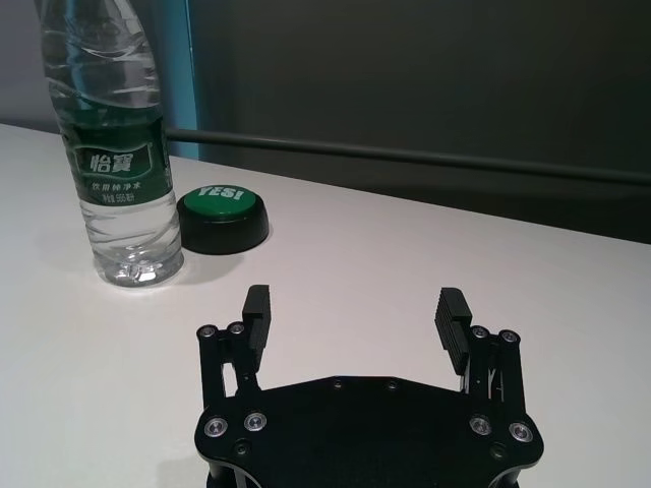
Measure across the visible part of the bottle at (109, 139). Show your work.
Actual size ≈ 5.9 cm
Endpoints: (65, 149), (161, 128)
Size in pixels = √((161 - 65)² + (149 - 128)²) = 98 px
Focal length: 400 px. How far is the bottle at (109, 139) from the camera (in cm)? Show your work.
Distance = focal length × actual size / size in pixels = 400 × 5.9 / 98 = 24.1 cm
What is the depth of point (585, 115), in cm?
72.1
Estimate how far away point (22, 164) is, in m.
0.474
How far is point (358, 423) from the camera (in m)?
0.100
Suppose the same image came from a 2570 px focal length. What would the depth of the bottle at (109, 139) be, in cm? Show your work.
Distance = focal length × actual size / size in pixels = 2570 × 5.9 / 98 = 154.7 cm
